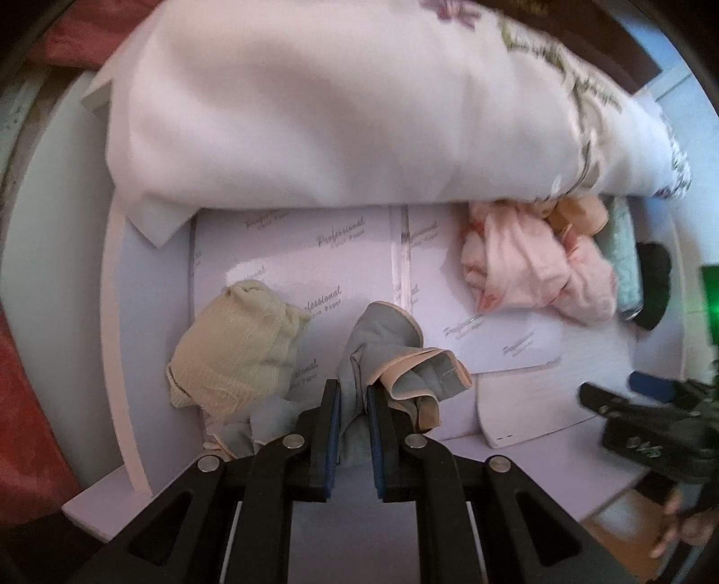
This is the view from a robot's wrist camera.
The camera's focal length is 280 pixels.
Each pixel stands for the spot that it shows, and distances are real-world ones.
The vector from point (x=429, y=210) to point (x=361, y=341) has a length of 0.119 meters.
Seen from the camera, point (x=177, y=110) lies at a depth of 0.073 meters.
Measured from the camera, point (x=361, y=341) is 0.139 meters away.
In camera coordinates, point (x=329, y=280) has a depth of 0.194 meters.
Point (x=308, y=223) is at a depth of 0.196 meters.
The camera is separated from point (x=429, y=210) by 0.195 meters.
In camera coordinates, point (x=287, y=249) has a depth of 0.193 meters.
